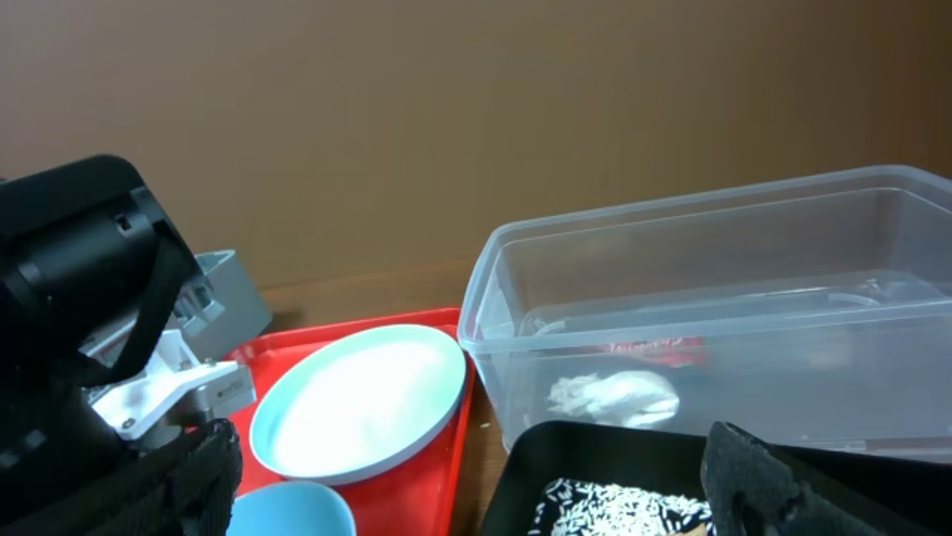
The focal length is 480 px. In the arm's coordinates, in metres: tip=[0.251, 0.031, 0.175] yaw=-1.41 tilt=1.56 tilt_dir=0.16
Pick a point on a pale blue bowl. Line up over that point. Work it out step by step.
Pale blue bowl: pixel (292, 508)
Where the gripper would land: below the picture
Offset right in the picture ≈ -0.143 m
Offset up in the picture ≈ 0.123 m
Picture right, in the arm's axes = (cos(yaw), sin(yaw)) = (cos(-1.41), sin(-1.41)) = (0.160, -0.987)
Picture up, in the arm's axes = (-sin(yaw), cos(yaw)) = (0.987, 0.160)
Move = offset right × picture right + offset up × picture up = -0.143 × (0.160, -0.987) + 0.123 × (0.987, 0.160) = (0.099, 0.161) m
Target = tip + move = (0.251, 0.031) + (0.099, 0.161) = (0.350, 0.192) m
Distance to move = √(0.099² + 0.161²) = 0.189 m
Already lined up (within 0.02 m)? 0.189 ≥ 0.02, so no
